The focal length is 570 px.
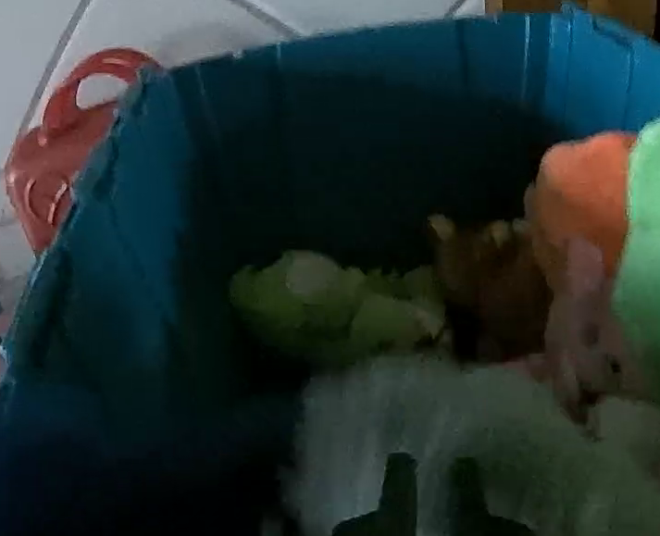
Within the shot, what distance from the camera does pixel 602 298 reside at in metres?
0.34

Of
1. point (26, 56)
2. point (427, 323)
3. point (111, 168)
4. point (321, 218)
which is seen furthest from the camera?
point (26, 56)

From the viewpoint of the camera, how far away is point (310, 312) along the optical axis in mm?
464

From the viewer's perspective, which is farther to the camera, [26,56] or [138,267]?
[26,56]

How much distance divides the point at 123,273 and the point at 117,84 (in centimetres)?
46.0

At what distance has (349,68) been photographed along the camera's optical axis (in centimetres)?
49.8

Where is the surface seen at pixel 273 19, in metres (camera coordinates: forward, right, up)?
(0.692, -0.083, 0.322)

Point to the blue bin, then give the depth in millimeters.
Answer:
(263, 184), 545 millimeters

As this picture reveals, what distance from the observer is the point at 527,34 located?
49.2 cm

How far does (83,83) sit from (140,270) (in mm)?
444

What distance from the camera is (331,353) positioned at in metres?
0.46

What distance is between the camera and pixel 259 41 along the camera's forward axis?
707 millimetres

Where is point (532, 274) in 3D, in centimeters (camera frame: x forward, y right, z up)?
(41.5, 15.4, -0.3)

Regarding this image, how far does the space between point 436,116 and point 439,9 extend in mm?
276

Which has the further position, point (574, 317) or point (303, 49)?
point (303, 49)

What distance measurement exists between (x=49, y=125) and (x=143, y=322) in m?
0.43

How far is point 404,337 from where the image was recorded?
431 mm

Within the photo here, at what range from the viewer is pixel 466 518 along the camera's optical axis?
0.09m
